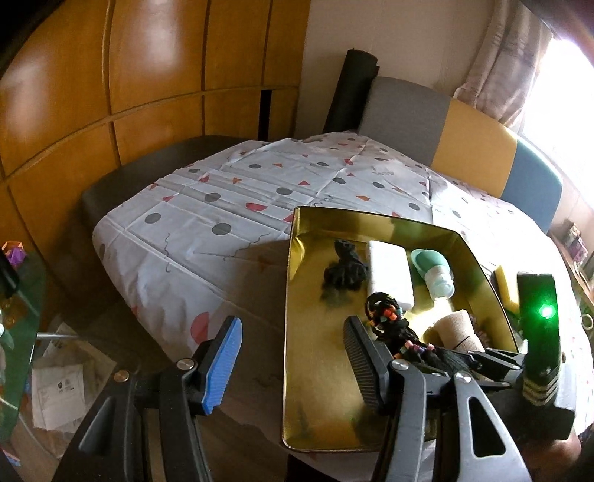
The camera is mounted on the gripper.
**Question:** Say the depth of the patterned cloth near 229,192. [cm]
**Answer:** 40.4 centimeters

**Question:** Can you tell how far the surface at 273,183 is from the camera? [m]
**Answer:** 0.442 meters

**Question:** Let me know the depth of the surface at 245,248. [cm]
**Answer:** 30.3 centimeters

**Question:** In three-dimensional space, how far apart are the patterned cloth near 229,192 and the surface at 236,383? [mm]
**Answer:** 331 millimeters

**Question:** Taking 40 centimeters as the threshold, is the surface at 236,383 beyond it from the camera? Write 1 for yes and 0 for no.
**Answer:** 0

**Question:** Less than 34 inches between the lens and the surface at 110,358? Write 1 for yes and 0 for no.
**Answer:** 1

